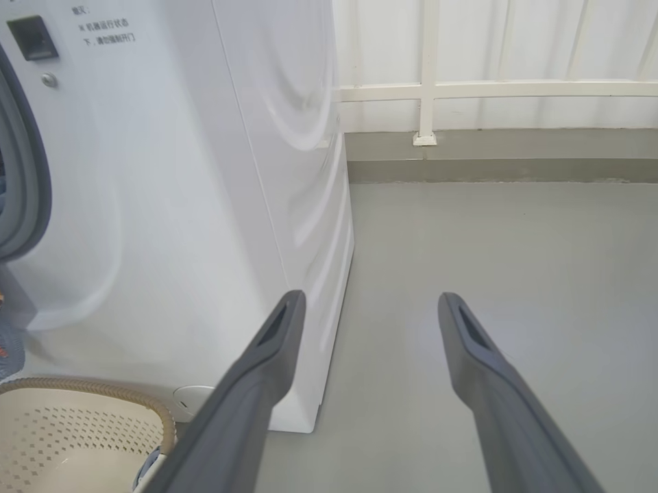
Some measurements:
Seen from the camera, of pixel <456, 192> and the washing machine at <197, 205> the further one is pixel <456, 192>.
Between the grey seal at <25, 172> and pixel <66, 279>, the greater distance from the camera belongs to pixel <66, 279>.
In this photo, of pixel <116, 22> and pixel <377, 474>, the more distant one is pixel <377, 474>.
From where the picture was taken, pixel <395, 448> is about 0.42 m away.
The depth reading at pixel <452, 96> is 0.88 m.
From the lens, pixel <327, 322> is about 0.49 m away.
